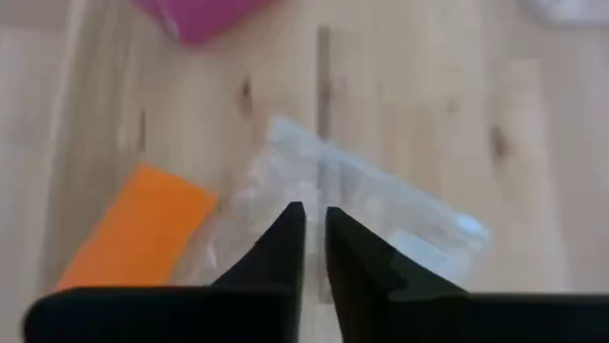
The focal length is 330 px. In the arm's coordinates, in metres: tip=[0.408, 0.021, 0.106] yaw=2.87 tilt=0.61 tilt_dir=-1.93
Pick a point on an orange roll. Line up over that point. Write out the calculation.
Orange roll: at (136, 242)
Going straight down, the gripper lands at: (291, 230)
Gap right in the picture ≈ -0.084 m
Gap up in the picture ≈ -0.009 m
Picture right, in the arm's axes = (cos(yaw), sin(yaw)) = (cos(2.87), sin(2.87)) = (-0.963, 0.268)
Picture up, in the arm's axes = (-sin(yaw), cos(yaw)) = (-0.268, -0.963)
Move = gap right × picture right + gap up × picture up = -0.084 × (-0.963, 0.268) + (-0.009) × (-0.268, -0.963) = (0.083, -0.014) m
New position = tip + move = (0.408, 0.021) + (0.083, -0.014) = (0.491, 0.007) m
Length of the move = √(0.083² + (-0.014)²) = 0.084 m
Lined up before moving (within 0.02 m)? 0.084 ≥ 0.02, so no
